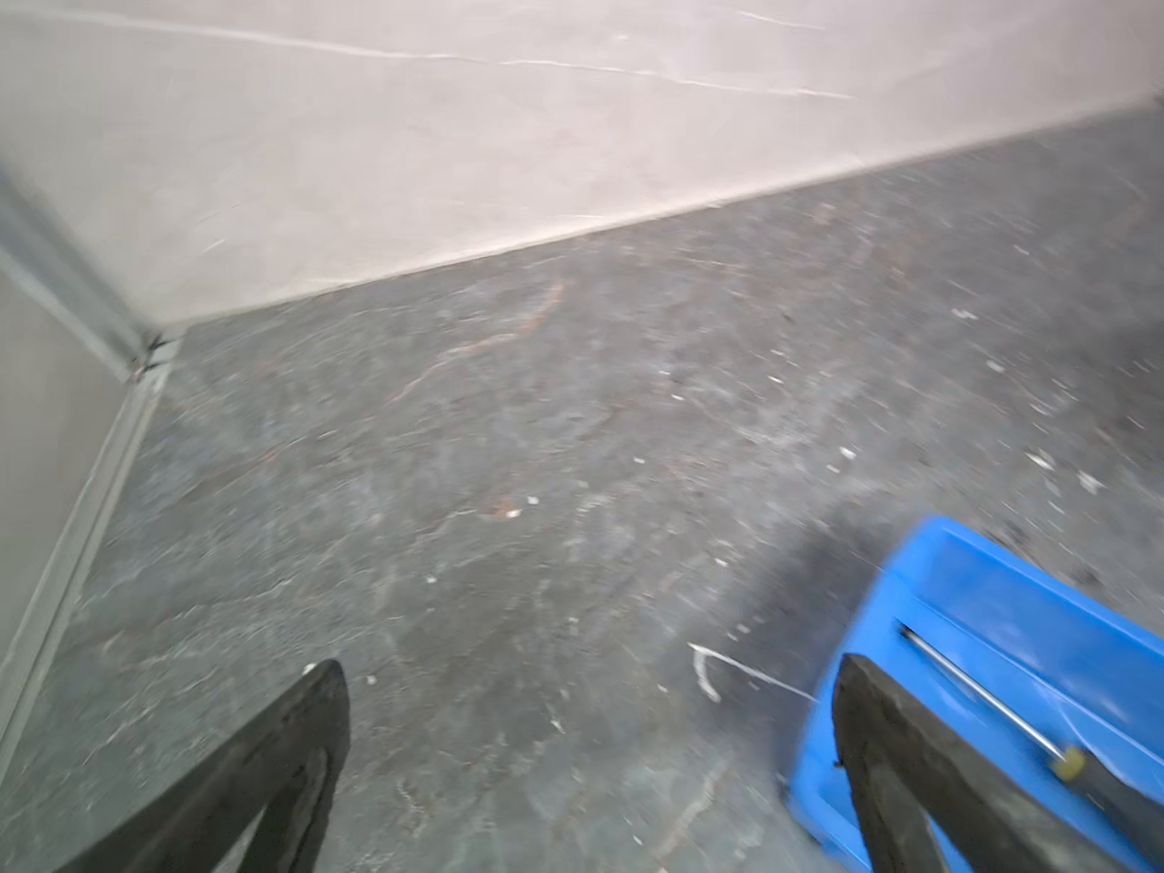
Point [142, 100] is 0.166 m above the table.
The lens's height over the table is 0.271 m.
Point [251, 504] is 0.000 m above the table.
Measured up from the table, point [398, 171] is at 0.089 m.
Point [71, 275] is 0.068 m above the table.
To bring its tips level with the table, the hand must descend 0.167 m.
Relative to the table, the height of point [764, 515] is 0.000 m.
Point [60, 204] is 0.114 m above the table.
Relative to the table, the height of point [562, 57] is 0.145 m.
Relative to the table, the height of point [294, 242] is 0.052 m.
